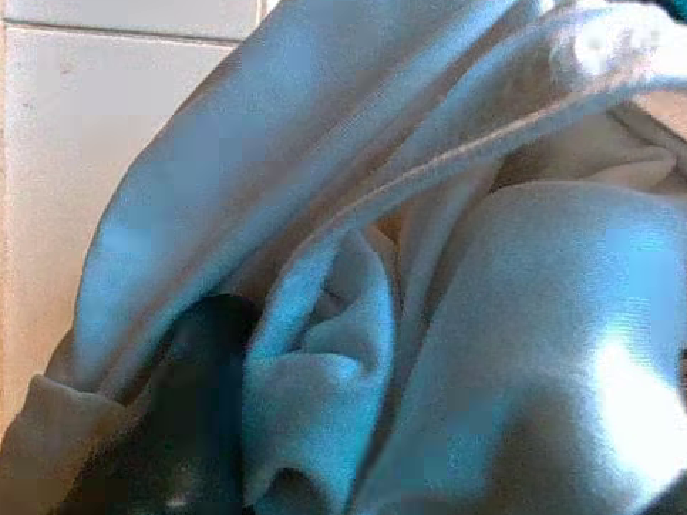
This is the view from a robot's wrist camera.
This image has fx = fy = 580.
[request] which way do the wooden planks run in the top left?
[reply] not wood, pale tiles
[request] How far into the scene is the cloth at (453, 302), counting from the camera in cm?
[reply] 6.6
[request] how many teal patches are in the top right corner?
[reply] There is one teal patch there.
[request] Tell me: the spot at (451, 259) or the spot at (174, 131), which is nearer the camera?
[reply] spot at (451, 259)
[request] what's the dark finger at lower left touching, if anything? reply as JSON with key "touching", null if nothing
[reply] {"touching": "grey-blue fabric"}
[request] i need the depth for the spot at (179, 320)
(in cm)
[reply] 8.6
